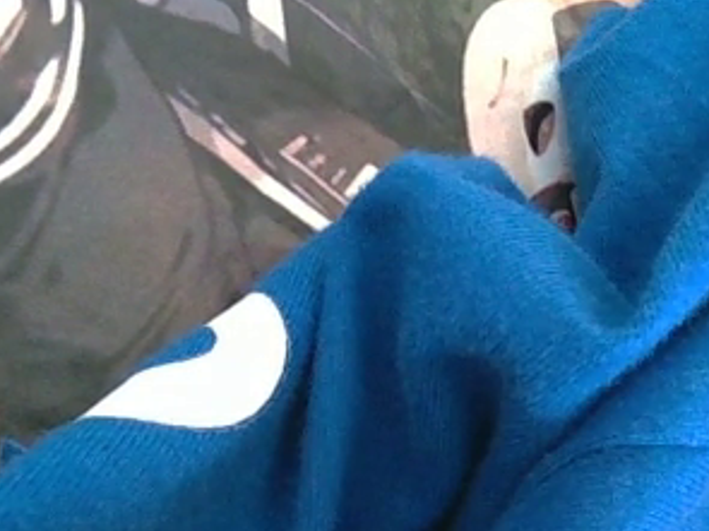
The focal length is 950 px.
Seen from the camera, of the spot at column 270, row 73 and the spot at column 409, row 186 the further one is the spot at column 270, row 73.
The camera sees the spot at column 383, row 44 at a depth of 12.9 cm.
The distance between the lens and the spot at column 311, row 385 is 9.8 cm.
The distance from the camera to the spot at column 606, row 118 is 10.5 cm.
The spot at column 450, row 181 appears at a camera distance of 9.7 cm.
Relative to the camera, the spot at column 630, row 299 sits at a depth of 8.7 cm.
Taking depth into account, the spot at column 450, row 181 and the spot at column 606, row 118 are 2.2 cm apart.
